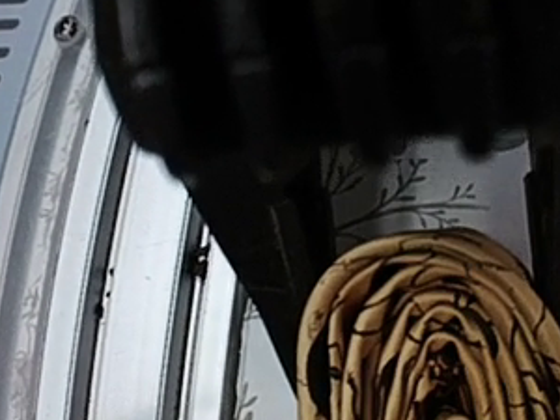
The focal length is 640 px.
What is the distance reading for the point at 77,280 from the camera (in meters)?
0.19

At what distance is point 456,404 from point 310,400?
1.10 inches

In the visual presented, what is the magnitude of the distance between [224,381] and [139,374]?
2.6 cm

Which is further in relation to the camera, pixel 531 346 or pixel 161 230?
pixel 161 230

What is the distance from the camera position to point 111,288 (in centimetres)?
18.7

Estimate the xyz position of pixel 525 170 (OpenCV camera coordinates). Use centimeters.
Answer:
(7.0, -1.1, 17.2)

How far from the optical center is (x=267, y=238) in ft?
0.38

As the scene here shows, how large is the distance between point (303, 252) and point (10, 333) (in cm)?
11.7

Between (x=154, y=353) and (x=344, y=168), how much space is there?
0.08 m

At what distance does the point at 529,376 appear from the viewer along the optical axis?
106mm

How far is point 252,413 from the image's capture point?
0.561 feet

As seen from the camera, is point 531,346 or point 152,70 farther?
point 531,346

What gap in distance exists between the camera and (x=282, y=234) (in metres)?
0.12

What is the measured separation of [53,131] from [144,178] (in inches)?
1.52

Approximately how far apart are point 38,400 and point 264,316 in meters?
0.10

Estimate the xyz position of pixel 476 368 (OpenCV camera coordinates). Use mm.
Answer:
(35, 30, 111)

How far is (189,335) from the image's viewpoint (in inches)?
7.06

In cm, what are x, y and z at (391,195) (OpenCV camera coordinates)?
(3.1, -0.4, 17.8)

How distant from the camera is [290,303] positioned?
120mm

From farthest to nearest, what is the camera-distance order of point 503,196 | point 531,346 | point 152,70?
point 503,196 → point 531,346 → point 152,70

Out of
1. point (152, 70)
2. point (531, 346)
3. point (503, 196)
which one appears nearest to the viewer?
point (152, 70)

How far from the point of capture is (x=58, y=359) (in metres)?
0.18
